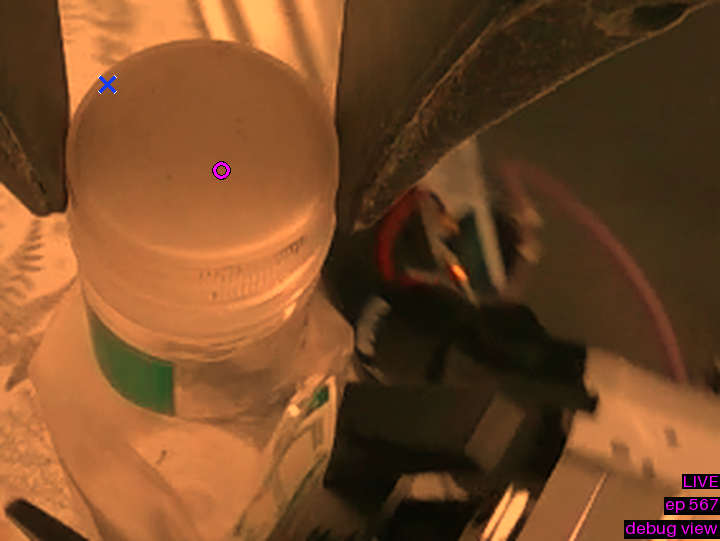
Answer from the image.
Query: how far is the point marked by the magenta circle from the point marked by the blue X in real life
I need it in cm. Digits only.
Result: 2.2
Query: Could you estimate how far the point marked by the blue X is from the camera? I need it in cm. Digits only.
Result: 13.8
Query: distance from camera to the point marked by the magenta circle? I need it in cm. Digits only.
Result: 13.3
